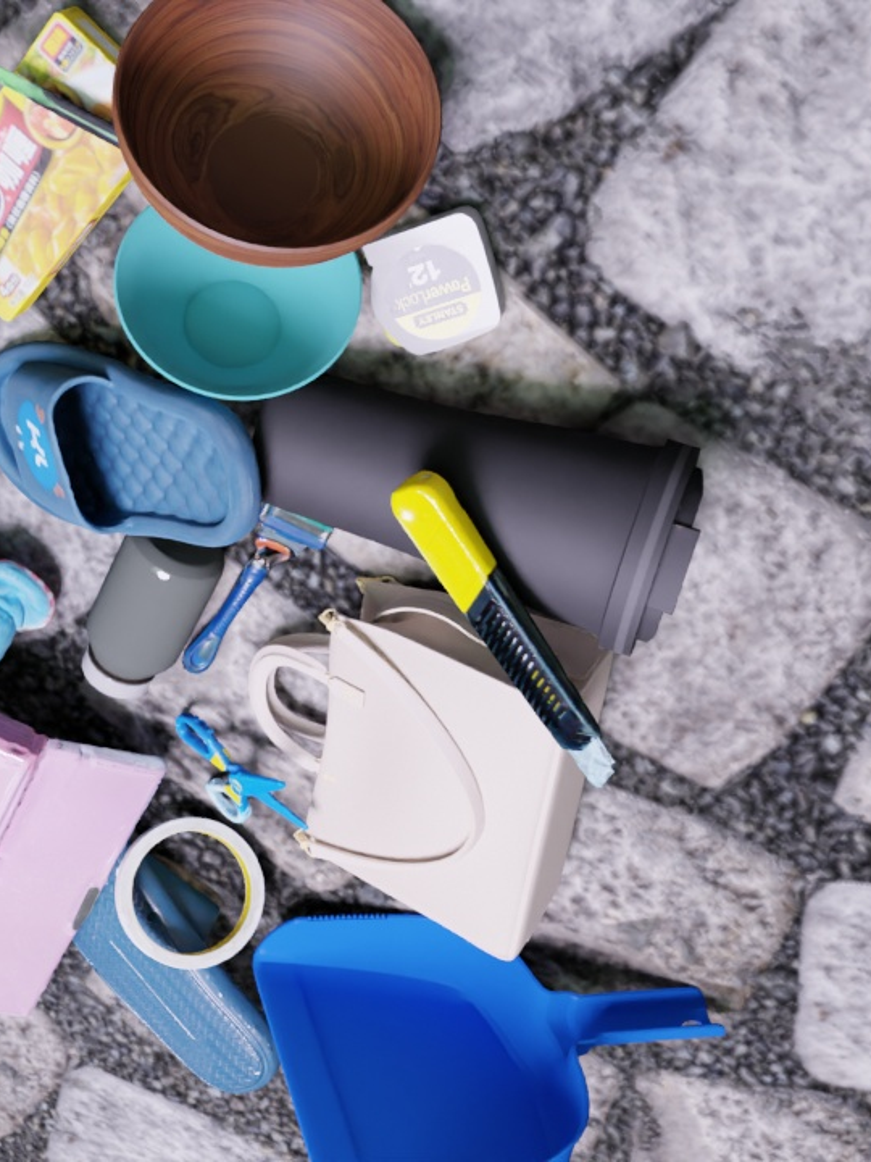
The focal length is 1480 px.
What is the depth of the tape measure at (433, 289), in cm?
73.2
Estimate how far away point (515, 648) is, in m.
0.694
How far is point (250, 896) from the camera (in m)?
0.929
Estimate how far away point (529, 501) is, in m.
0.686
